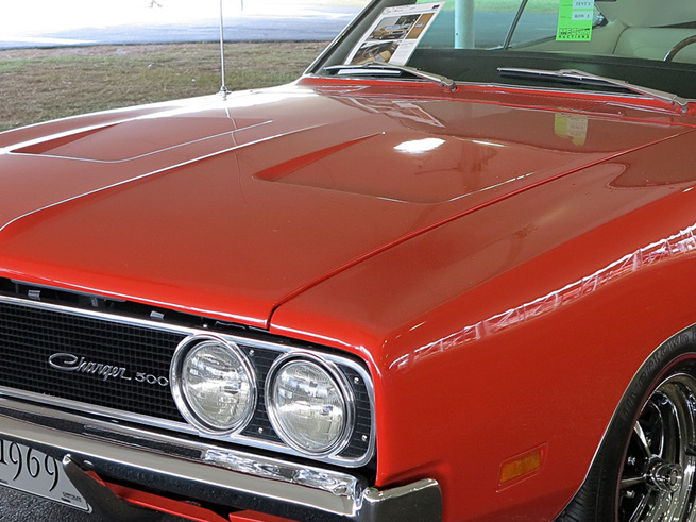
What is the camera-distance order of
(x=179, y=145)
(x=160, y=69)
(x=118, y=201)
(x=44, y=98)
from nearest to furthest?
(x=118, y=201) < (x=179, y=145) < (x=44, y=98) < (x=160, y=69)

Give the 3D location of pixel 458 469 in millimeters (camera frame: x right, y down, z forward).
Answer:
(177, 333, 2065)

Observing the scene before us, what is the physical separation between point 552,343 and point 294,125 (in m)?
1.23

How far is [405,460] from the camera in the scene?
200cm

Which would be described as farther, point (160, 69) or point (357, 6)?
point (357, 6)

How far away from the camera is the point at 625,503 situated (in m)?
2.62

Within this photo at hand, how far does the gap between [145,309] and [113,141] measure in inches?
40.3

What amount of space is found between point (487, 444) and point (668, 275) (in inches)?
21.7

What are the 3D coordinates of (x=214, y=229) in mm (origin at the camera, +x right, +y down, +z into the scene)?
(-244, -59, 2379)

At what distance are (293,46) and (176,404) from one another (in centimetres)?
1394

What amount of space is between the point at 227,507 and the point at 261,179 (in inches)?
30.2

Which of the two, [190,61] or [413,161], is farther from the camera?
[190,61]

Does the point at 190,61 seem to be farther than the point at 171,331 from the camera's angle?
Yes

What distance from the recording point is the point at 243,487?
210cm

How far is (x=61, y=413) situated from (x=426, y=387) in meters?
0.75

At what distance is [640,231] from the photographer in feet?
7.70

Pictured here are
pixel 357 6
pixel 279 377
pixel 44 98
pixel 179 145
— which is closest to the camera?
pixel 279 377

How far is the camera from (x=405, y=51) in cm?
373

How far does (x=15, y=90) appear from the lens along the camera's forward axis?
11896mm

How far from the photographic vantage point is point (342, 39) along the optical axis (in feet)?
13.1

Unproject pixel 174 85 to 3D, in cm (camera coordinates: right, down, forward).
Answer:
(-157, -160, 1180)

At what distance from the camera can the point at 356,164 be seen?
2.76 meters

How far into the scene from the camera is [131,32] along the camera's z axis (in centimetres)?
1905
